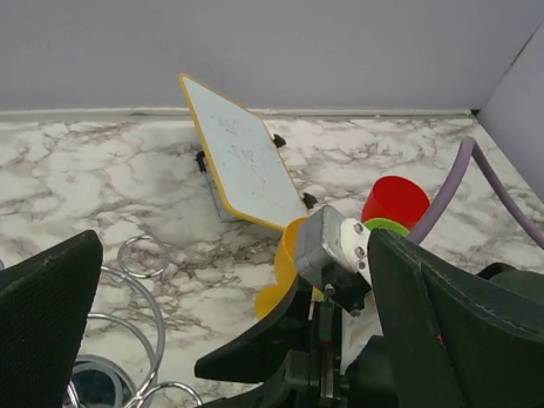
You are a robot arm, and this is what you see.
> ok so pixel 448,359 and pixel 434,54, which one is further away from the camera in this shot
pixel 434,54
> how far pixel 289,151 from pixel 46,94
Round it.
approximately 45 cm
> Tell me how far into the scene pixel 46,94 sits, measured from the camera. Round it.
approximately 79 cm
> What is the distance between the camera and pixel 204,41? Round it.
approximately 79 cm
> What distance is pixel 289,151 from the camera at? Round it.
approximately 88 cm
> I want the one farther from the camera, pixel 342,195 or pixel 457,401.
pixel 342,195
